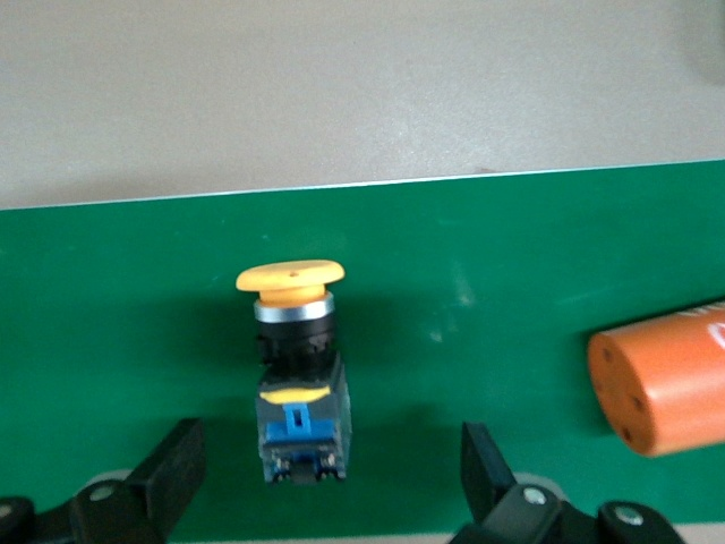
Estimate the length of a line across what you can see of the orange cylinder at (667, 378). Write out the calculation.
Real size ~ 4.5 cm
Edge pixels: (652, 319), (685, 449)
Size in pixels = sqrt((685 - 652)**2 + (449 - 319)**2) = 134 px
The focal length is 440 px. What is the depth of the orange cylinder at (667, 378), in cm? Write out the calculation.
Depth = focal length * real size / size in pixels = 440 * 4.5 / 134 = 14.8 cm
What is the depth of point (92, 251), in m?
0.175
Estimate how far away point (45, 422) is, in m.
0.184
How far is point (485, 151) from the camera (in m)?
0.238
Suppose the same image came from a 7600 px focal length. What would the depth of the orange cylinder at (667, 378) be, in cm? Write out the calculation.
Depth = focal length * real size / size in pixels = 7600 * 4.5 / 134 = 255.2 cm
